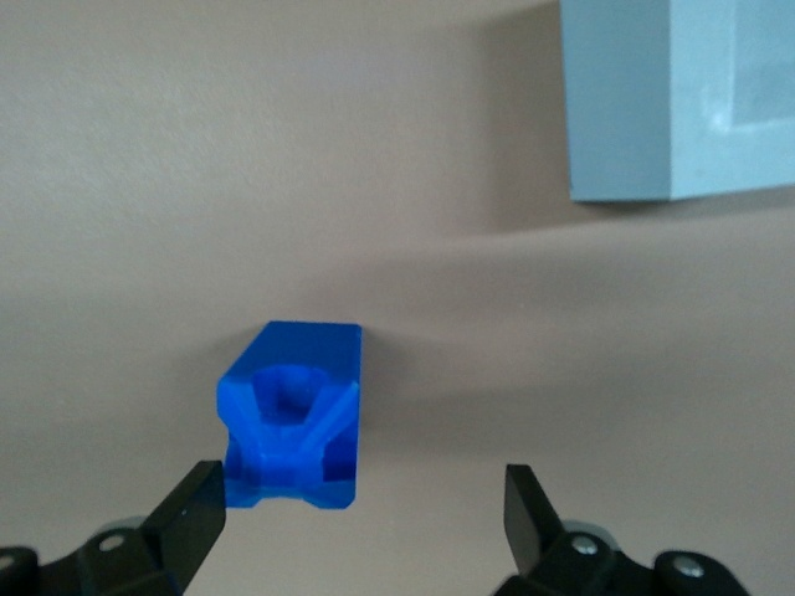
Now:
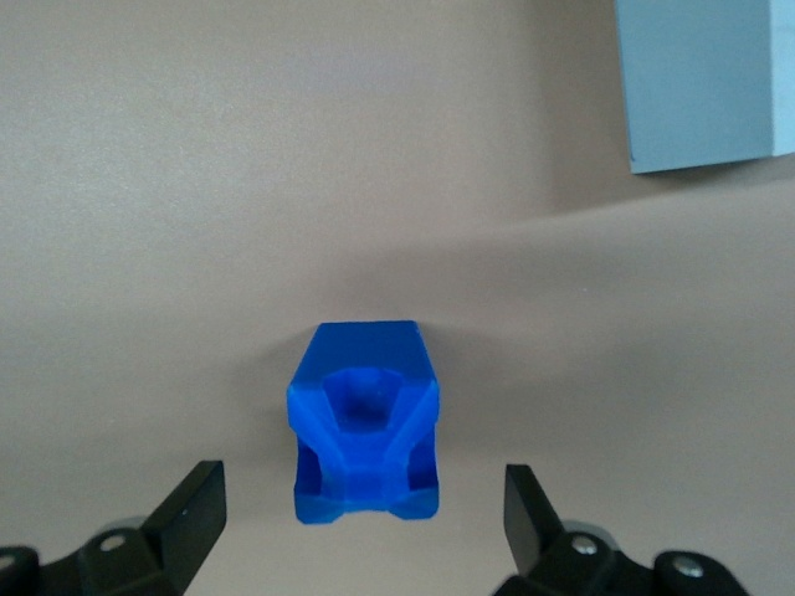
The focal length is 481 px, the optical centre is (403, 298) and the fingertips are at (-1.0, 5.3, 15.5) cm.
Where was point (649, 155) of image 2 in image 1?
[583, 185]
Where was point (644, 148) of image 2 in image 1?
[580, 178]
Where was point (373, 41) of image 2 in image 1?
[334, 59]
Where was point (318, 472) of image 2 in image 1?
[239, 459]
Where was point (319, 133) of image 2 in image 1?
[279, 141]
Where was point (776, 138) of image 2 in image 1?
[674, 182]
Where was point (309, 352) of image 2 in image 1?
[251, 347]
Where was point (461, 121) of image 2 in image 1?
[413, 139]
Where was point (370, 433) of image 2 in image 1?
[289, 426]
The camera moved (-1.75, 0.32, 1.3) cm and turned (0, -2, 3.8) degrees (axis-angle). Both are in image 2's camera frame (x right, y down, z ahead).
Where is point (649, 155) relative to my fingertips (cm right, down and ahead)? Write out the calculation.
Same point in image 1: (583, 185)
Lens distortion: small
Without the rotation = (583, 185) rotated by (0, 2, -3.8) degrees = (594, 171)
Disparity in x = 594 - 649 = -55 px
Pixels from centre = 594 - 403 = 191 px
Depth = (focal length × move right - pixels from centre × move ahead) / disparity = (481 × (-1.75) - 191 × 1.3) / (-55) = (-841.75 - 248.3) / (-55) = -1090.05 / (-55) = 19.8 cm
Right of the camera = (x - centre x) × depth / focal length = (649 - 403) × 19.8 / 481 = 10.1 cm
Down from the camera = (y - centre y) × depth / focal length = (155 - 298) × 19.8 / 481 = -5.9 cm
From the fingertips = (right, down, depth) - fingertips = (10.1, -5.9, 19.8) - (-1.0, 5.3, 15.5) = (11.1, -11.2, 4.3) cm
Between the fingers? no
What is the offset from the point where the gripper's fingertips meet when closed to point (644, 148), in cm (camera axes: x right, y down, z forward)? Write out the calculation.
Same point in image 1: (580, 178)
Lens distortion: small
Without the rotation = (580, 178) rotated by (0, 2, -3.8) degrees = (591, 164)
Disparity in x = 591 - 644 = -53 px
Pixels from centre = 591 - 403 = 188 px
Depth = (focal length × move right - pixels from centre × move ahead) / disparity = (481 × (-1.75) - 188 × 1.3) / (-53) = (-841.75 - 244.4) / (-53) = -1086.15 / (-53) = 20.5 cm
Right of the camera = (x - centre x) × depth / focal length = (644 - 403) × 20.5 / 481 = 10.3 cm
Down from the camera = (y - centre y) × depth / focal length = (148 - 298) × 20.5 / 481 = -6.4 cm
From the fingertips = (right, down, depth) - fingertips = (10.3, -6.4, 20.5) - (-1.0, 5.3, 15.5) = (11.3, -11.7, 5.0) cm
Between the fingers? no
